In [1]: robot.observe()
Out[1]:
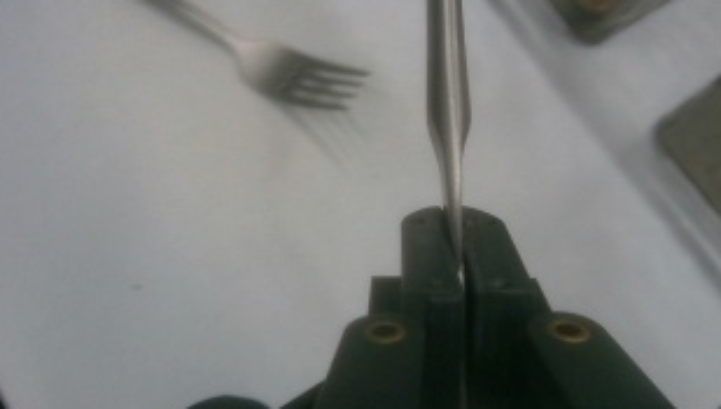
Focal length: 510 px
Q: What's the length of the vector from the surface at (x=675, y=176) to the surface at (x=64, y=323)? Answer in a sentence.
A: The real-world distance between the surface at (x=675, y=176) and the surface at (x=64, y=323) is approximately 24.8 cm.
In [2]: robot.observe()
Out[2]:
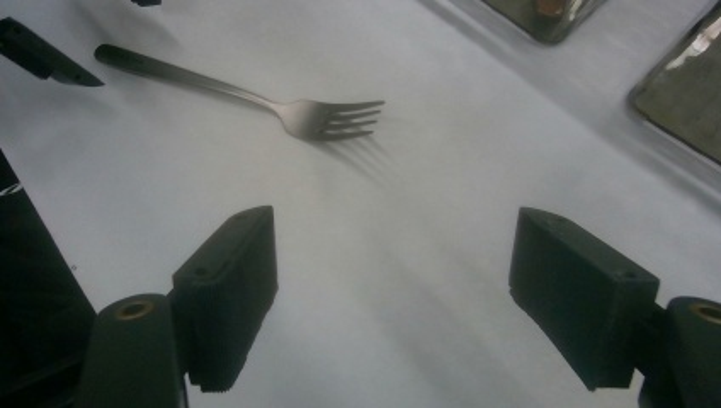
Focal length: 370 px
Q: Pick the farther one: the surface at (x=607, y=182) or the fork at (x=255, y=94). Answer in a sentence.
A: In this photo, of the surface at (x=607, y=182) and the fork at (x=255, y=94), the more distant one is the fork at (x=255, y=94).
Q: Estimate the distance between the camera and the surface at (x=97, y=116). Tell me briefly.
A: The camera depth at the surface at (x=97, y=116) is 21.4 cm.
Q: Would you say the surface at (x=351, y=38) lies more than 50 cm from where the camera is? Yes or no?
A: no
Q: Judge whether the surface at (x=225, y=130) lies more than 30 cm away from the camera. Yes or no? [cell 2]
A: no
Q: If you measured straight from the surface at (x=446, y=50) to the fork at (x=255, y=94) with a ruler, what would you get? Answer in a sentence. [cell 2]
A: The surface at (x=446, y=50) and the fork at (x=255, y=94) are 11.0 cm apart.
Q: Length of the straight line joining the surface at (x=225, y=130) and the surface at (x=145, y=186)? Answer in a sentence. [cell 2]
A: The estimated distance from the surface at (x=145, y=186) to the surface at (x=225, y=130) is 5.2 cm.
